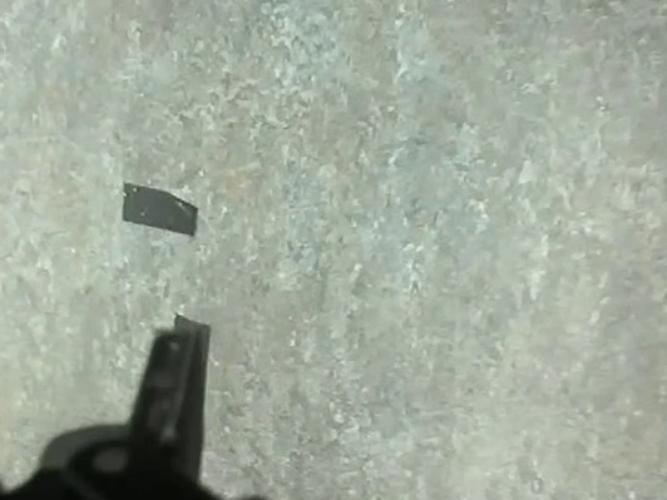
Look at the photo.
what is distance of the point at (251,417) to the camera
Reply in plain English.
Looking through the camera, the point at (251,417) is about 118.7 centimeters away.
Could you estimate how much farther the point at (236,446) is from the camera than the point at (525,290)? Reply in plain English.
The additional distance from the camera to the point at (236,446), beyond the point at (525,290), is 18.3 centimeters.
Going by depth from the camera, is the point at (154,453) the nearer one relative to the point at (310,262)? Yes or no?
yes
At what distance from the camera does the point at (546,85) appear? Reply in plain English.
In this image, the depth of the point at (546,85) is roughly 95.3 centimeters.
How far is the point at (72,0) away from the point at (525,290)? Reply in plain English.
Measured point to point, the point at (72,0) and the point at (525,290) are 62.7 centimeters apart.
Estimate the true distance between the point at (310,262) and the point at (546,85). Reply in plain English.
The point at (310,262) and the point at (546,85) are 33.3 centimeters apart.
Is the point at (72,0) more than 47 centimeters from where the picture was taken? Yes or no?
yes
